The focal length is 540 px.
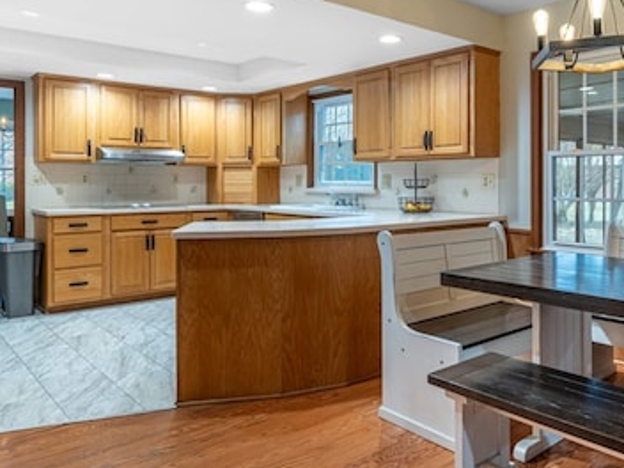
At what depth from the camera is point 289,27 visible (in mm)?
3523

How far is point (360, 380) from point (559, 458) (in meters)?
1.30

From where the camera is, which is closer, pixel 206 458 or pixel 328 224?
pixel 206 458

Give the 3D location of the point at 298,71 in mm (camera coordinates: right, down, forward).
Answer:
(-103, -1521, 5039)

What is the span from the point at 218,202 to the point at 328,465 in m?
4.43

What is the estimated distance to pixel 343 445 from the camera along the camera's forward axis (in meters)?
2.56

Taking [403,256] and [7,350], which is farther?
[7,350]

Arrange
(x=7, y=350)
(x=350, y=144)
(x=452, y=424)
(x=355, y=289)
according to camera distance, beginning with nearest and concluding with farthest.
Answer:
1. (x=452, y=424)
2. (x=355, y=289)
3. (x=7, y=350)
4. (x=350, y=144)

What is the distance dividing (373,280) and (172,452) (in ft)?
4.51

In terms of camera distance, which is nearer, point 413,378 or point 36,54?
point 413,378

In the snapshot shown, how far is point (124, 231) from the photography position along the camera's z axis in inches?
218

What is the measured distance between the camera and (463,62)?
12.5 feet

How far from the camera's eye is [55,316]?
5.22 m

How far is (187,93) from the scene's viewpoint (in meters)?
6.13

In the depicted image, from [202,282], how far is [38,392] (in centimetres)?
115

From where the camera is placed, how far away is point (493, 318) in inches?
110

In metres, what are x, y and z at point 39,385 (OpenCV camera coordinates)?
(-1.51, 0.84, 3.53)

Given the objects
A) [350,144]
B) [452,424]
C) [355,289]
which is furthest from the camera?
[350,144]

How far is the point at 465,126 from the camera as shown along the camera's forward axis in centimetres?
381

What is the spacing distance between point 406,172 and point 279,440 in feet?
9.02

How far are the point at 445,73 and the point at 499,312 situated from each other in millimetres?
1967

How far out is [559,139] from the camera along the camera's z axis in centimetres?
363

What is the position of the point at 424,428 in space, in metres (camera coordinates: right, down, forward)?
(0.54, 0.91, 2.58)
